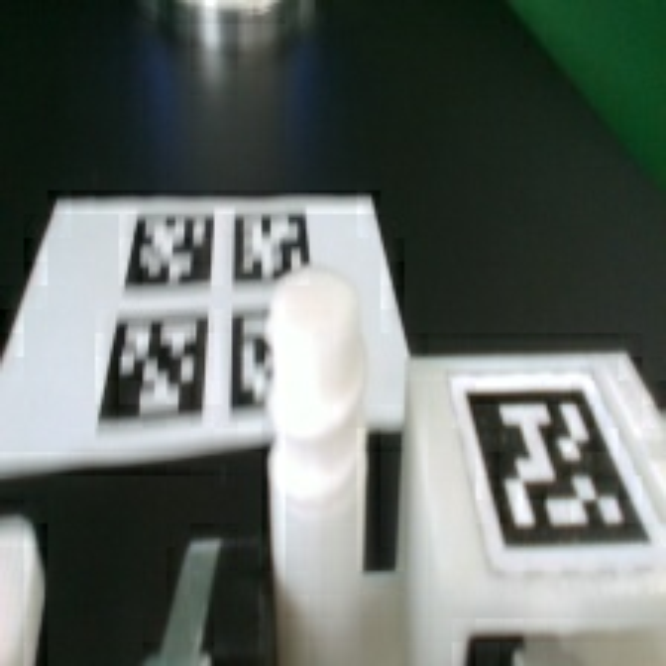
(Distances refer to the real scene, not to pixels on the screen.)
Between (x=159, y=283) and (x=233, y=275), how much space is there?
0.04m

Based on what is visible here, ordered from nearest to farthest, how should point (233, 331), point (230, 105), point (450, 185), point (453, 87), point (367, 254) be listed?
point (233, 331) < point (367, 254) < point (450, 185) < point (230, 105) < point (453, 87)

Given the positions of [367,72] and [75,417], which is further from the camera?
[367,72]

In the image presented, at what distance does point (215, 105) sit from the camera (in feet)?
1.35

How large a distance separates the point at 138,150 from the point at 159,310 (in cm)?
12.8

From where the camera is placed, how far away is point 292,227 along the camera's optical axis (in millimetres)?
320

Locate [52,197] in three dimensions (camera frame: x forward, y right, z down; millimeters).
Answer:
(319, -193, -50)

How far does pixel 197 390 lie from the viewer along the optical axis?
237 millimetres

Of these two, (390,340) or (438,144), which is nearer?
(390,340)

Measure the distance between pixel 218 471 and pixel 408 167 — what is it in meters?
0.22

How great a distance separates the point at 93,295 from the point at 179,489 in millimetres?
107

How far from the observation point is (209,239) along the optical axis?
12.06 inches

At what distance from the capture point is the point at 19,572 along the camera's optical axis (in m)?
0.16

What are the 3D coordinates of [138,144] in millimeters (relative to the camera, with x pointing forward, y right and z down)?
(365, -154, -80)

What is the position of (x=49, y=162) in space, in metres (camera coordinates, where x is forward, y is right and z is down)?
(0.343, -0.210, -0.068)

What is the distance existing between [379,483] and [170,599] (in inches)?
3.59

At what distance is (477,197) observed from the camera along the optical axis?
35.6 centimetres

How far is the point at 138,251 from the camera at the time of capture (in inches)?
11.58

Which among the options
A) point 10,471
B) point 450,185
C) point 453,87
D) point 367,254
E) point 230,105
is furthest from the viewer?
point 453,87

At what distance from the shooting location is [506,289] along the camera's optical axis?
29.8 cm

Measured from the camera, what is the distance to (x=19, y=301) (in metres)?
0.26

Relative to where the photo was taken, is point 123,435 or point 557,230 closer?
point 123,435

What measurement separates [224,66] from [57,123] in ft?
0.48
